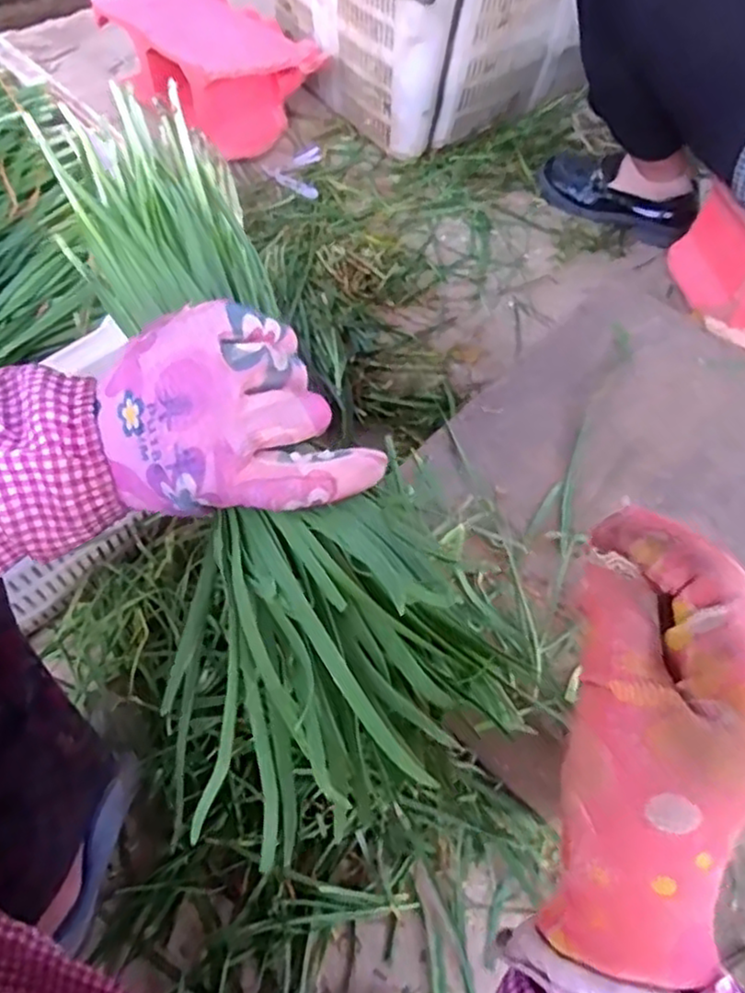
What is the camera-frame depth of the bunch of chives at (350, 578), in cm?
31.6
